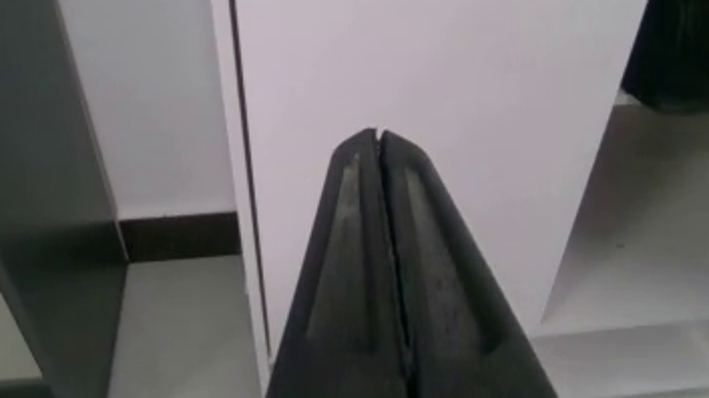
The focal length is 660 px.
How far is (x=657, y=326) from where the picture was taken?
573mm

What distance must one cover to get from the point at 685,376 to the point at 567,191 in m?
0.31

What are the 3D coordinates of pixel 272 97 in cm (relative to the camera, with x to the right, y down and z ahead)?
(-4.8, -5.8, 37.5)

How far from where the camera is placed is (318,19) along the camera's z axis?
34.2cm

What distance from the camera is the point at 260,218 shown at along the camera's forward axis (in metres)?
0.44

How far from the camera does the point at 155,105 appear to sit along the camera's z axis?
2.071 ft

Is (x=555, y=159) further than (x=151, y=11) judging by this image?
No

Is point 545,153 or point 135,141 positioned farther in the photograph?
point 135,141

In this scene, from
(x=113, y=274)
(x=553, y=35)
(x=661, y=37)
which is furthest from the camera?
(x=113, y=274)

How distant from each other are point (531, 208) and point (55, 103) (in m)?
0.39

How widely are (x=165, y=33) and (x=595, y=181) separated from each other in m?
0.44

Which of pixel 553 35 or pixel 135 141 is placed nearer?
pixel 553 35

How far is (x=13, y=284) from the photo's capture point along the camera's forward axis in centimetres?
43.5

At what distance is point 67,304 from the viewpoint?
1.757 ft

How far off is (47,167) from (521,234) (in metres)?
0.36

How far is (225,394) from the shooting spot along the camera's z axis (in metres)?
0.63

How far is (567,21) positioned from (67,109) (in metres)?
0.42

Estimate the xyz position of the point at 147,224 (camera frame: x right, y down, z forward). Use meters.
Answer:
(-0.229, 0.028, 0.719)

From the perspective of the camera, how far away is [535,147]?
1.371 ft

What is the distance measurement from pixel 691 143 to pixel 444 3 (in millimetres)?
428

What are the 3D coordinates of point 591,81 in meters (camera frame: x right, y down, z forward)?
(0.137, -0.069, 0.389)

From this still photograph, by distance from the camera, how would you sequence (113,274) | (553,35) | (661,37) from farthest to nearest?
(113,274)
(661,37)
(553,35)

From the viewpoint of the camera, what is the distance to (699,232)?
0.63 m
